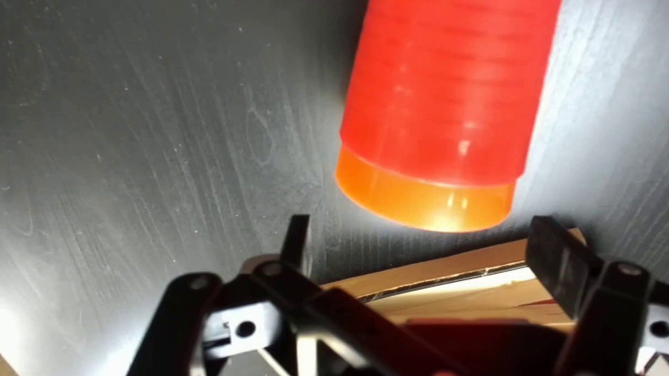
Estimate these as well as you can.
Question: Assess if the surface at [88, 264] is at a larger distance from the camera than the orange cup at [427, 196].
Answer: yes

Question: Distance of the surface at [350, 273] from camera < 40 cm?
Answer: yes

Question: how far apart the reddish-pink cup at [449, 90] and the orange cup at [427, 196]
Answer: about 3.5 cm

